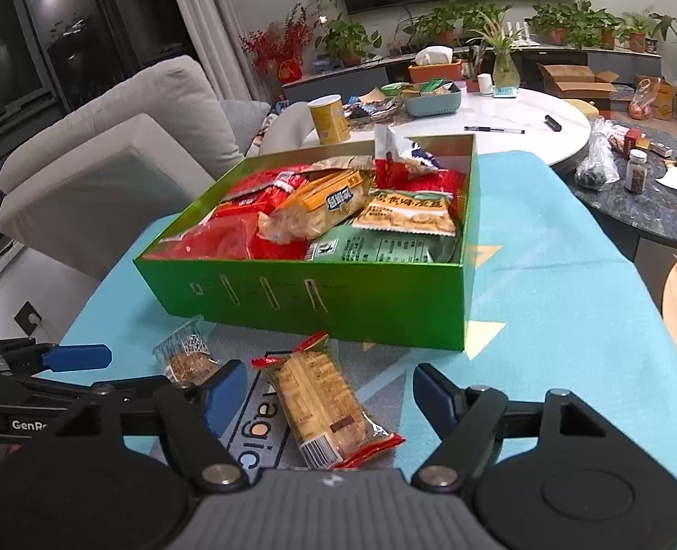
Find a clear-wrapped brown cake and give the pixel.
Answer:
(187, 357)

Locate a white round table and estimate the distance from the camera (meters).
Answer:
(524, 115), 0.774 meters

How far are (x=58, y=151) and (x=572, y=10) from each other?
2.736 meters

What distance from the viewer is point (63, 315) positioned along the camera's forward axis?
101.5 centimetres

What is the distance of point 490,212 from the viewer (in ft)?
1.072

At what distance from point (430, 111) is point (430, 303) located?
0.835m

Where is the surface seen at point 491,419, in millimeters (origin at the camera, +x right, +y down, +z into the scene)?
(36, 33, 76)

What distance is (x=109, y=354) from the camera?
225 mm

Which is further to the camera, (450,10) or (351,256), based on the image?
(450,10)

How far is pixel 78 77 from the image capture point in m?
1.164

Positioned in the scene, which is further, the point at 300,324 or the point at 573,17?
the point at 573,17

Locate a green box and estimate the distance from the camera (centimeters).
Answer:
(326,298), 23.1 centimeters

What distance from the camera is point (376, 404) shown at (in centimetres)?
20.9

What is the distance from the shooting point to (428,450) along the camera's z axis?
0.178m

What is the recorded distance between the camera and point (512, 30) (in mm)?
1768

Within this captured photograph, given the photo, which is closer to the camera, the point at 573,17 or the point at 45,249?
the point at 45,249

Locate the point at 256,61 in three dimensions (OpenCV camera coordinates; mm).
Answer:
(-537, -1422, 2103)

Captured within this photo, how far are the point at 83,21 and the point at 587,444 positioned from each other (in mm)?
2092

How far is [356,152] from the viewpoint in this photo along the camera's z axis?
0.374 meters

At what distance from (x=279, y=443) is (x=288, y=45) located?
243.0 cm
